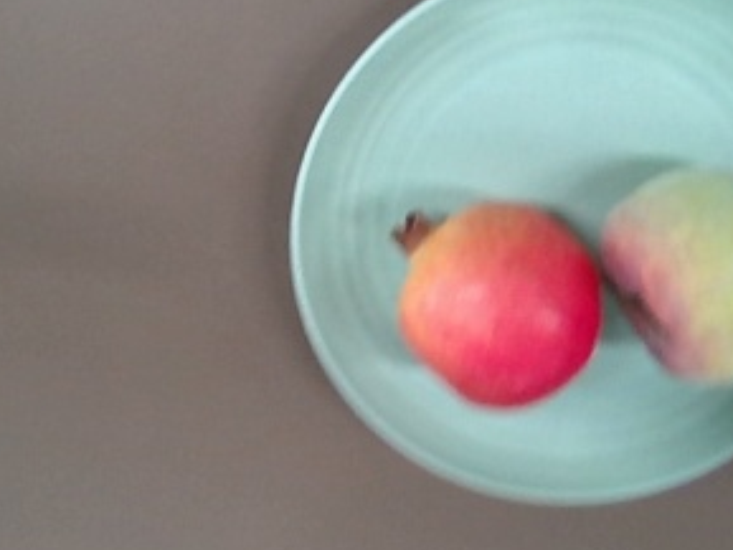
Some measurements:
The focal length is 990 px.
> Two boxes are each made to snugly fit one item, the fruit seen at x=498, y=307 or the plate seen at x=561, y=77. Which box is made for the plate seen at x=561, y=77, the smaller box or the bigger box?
The bigger box
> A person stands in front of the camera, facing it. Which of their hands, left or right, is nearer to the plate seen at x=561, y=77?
Left
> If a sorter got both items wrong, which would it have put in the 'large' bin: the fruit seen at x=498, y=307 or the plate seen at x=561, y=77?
The fruit
